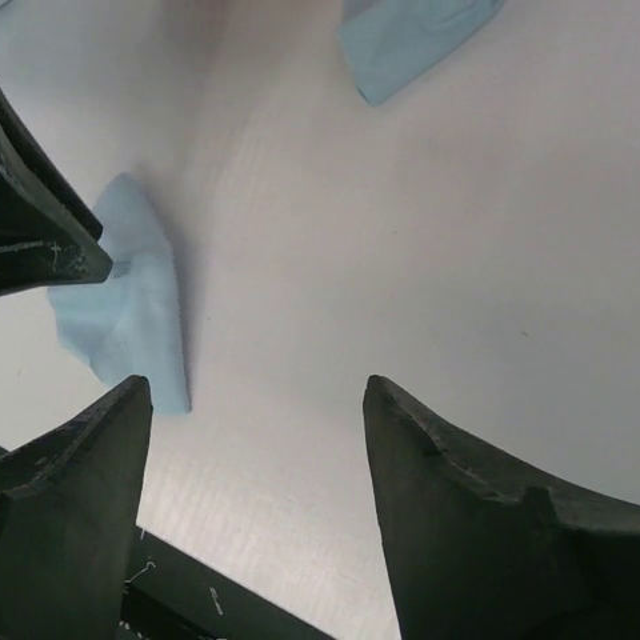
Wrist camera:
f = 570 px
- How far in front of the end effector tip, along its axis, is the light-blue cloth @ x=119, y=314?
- The light-blue cloth @ x=119, y=314 is 10 centimetres ahead.
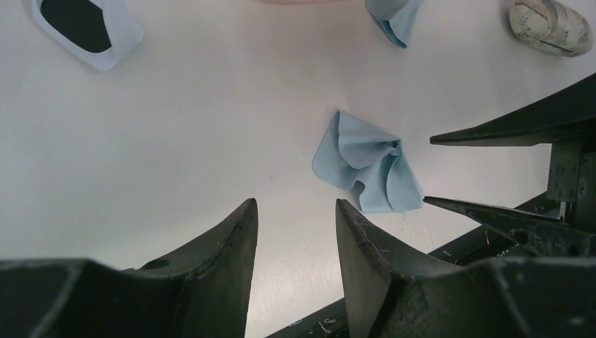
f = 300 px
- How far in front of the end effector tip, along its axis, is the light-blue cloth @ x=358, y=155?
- The light-blue cloth @ x=358, y=155 is 12 centimetres ahead.
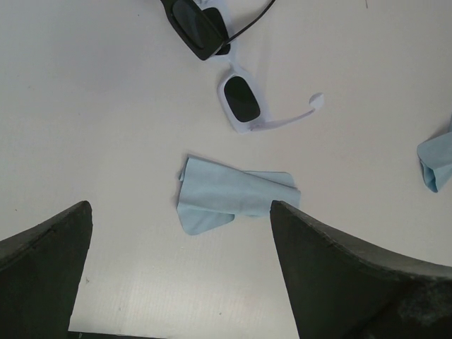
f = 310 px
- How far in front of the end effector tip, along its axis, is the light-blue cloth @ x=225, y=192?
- The light-blue cloth @ x=225, y=192 is 11 centimetres ahead.
